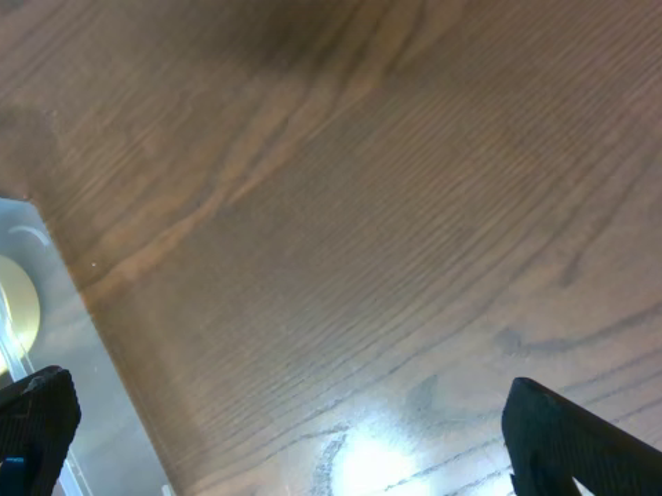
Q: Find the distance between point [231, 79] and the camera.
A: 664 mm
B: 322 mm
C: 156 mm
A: B
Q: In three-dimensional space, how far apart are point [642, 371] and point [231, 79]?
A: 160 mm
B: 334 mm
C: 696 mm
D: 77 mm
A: B
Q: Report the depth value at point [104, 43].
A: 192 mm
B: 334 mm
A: B
